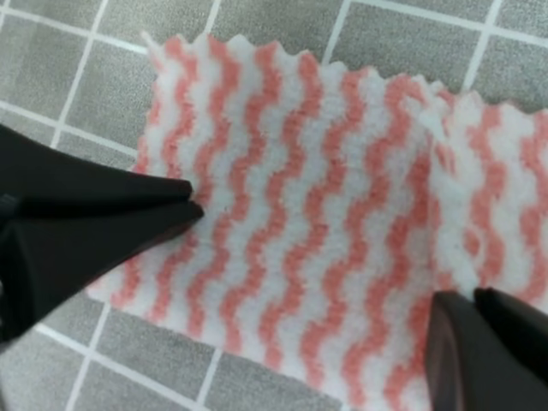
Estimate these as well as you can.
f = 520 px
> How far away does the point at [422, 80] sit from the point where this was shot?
16.5 cm, roughly.
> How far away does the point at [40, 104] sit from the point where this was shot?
21.4 cm, roughly.
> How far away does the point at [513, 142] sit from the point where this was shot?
14.9 cm, roughly.
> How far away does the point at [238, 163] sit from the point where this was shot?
16.9 cm, roughly.
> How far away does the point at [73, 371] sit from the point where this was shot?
20.3 cm, roughly.
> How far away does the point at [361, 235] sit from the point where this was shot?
15.7 cm, roughly.
